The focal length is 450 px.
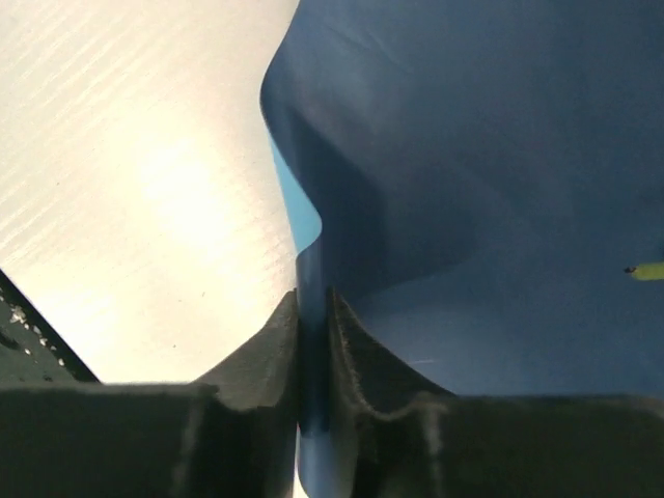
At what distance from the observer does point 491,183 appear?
0.453 feet

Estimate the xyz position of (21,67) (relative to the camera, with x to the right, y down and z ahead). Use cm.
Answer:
(-9.6, -5.6, 13.4)

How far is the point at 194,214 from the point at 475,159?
0.09 m

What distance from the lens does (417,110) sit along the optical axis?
13.2 cm

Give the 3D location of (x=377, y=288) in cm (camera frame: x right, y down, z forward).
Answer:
(1.5, 1.3, 15.0)

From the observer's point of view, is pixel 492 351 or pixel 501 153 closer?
pixel 501 153

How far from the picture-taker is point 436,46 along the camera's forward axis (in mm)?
125

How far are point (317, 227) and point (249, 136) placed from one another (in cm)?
3.6

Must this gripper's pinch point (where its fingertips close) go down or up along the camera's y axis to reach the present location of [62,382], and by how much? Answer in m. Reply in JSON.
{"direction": "down", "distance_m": 0.034}

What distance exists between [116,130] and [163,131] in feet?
0.05

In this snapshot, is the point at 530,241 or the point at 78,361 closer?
the point at 530,241

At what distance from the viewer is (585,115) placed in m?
0.13

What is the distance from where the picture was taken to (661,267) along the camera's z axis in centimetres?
14.4

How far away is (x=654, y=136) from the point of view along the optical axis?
132 mm

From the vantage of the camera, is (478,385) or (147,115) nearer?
(147,115)

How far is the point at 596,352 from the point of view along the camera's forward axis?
154 mm

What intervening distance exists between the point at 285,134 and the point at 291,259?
4.1 centimetres

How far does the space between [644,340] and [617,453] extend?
0.15m

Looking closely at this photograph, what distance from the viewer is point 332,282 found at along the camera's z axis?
0.15m

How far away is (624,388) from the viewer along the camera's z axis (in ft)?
0.52

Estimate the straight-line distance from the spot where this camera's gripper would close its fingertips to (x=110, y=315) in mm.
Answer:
74

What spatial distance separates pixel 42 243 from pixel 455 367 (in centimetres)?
15.0

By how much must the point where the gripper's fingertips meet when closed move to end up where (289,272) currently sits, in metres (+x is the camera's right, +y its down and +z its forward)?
(-0.008, -0.009, 0.002)

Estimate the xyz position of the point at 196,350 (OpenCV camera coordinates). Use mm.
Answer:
(-49, 37, 161)

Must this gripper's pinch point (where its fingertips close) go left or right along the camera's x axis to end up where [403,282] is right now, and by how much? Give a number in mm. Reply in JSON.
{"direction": "right", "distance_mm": 29}
